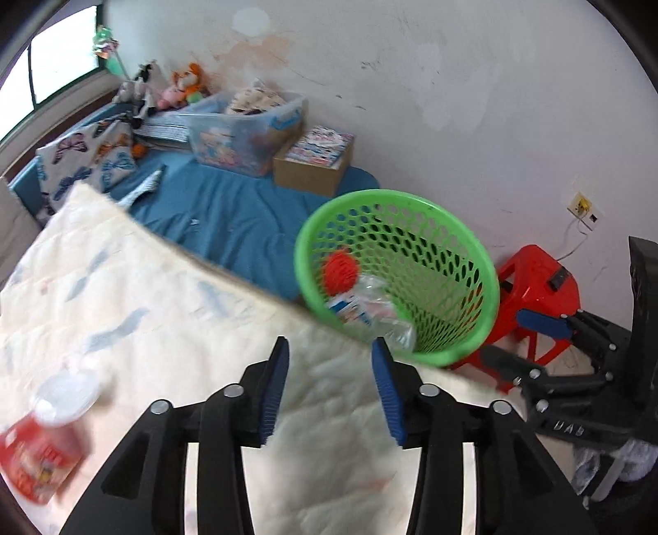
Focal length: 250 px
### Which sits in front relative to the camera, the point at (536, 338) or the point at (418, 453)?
the point at (418, 453)

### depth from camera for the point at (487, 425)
6.0cm

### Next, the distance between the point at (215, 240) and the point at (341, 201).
44.1cm

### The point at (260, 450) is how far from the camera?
14.0cm

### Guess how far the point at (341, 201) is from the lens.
34.4cm

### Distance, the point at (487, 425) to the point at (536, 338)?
109.0cm

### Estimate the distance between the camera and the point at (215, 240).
64.0cm

